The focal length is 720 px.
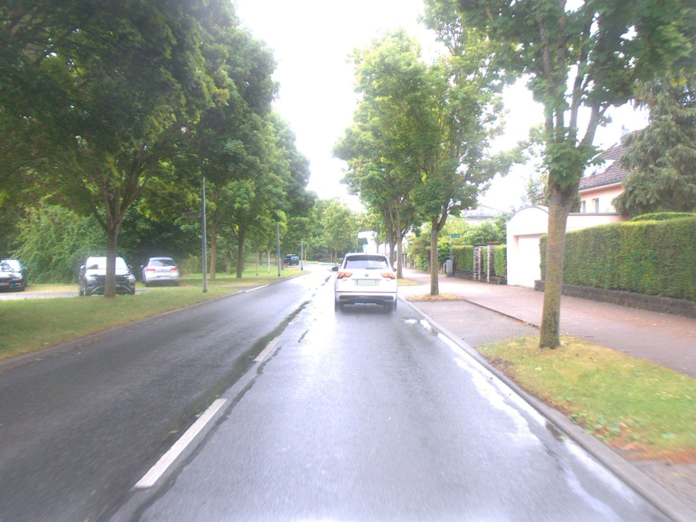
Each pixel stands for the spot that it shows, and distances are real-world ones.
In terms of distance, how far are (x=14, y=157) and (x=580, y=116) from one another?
13.0 metres

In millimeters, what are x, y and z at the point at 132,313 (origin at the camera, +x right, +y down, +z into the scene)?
(-5264, 1240, 17825)

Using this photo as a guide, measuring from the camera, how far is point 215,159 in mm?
24791

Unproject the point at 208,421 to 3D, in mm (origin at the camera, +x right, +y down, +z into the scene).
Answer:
(-1333, 1460, 6945)

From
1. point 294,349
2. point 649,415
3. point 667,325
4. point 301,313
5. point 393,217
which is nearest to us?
point 649,415

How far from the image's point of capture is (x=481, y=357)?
11230 millimetres

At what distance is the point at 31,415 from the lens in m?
7.17

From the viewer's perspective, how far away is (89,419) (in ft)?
22.4

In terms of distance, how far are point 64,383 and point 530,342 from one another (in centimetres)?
706

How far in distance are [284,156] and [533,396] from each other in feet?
113

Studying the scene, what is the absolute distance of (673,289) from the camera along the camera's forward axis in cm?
1692

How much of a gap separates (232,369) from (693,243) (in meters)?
11.1

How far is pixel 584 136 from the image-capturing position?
1069cm

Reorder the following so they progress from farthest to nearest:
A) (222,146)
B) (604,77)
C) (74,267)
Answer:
(74,267) → (222,146) → (604,77)

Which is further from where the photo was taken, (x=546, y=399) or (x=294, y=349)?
(x=294, y=349)

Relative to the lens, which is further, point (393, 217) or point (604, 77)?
point (393, 217)

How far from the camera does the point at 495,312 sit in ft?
62.8

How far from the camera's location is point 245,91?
24125mm

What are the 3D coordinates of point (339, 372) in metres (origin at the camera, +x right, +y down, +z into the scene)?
(-0.12, 1.43, 9.66)

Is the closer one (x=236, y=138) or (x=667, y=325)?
(x=667, y=325)

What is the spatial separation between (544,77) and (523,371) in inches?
180

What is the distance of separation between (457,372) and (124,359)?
487 cm

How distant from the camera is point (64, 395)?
26.5 feet
